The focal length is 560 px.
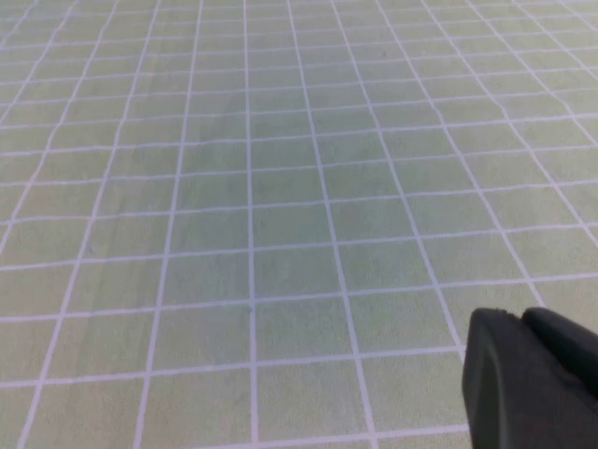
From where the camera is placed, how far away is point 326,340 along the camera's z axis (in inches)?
11.78

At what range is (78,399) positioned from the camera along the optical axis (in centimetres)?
27.4

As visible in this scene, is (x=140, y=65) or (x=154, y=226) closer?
(x=154, y=226)

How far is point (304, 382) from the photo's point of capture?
0.917 feet

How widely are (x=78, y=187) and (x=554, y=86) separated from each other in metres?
0.426

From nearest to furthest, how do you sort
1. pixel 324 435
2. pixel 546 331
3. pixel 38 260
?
1. pixel 546 331
2. pixel 324 435
3. pixel 38 260

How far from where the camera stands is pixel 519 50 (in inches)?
23.37

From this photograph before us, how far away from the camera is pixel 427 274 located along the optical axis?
1.103 feet

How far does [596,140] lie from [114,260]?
0.374 metres

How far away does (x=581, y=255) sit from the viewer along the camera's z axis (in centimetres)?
34.6

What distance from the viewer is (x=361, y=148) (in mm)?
449

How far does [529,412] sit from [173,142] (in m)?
0.418

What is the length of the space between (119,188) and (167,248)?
8.1cm

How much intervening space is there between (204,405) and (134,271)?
0.108 meters

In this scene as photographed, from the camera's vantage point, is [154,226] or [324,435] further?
[154,226]

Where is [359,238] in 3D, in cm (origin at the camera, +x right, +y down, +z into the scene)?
(4.1, 0.4, 36.3)

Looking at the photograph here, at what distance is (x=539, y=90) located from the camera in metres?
0.520

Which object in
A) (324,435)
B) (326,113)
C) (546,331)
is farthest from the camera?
(326,113)

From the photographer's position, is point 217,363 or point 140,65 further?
point 140,65

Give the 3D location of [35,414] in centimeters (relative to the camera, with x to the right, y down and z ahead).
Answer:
(-12.3, 8.6, 26.9)

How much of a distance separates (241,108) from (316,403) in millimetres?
309

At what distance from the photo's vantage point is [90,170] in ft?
1.414

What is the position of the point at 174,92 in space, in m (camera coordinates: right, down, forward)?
(-0.113, -0.132, 0.532)
